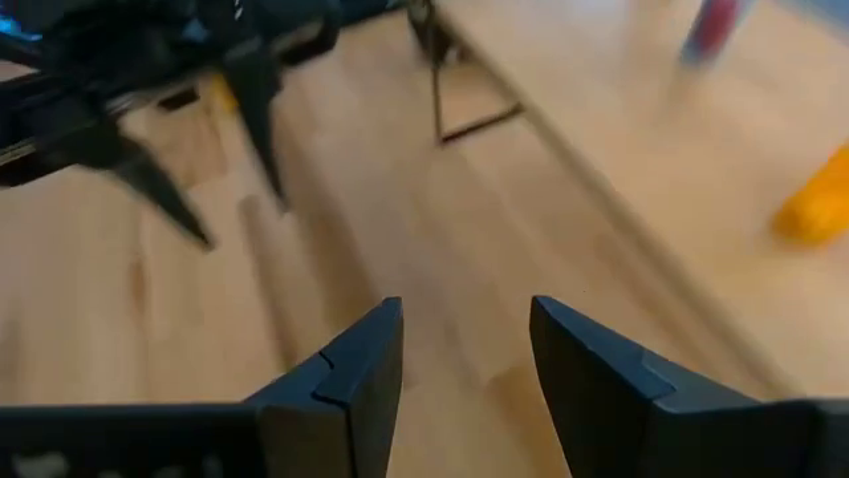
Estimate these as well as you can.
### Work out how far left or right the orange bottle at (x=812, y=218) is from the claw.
The lateral shift required before the jaws line up with the orange bottle at (x=812, y=218) is 14.4 cm right.

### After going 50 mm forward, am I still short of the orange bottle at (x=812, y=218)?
Yes

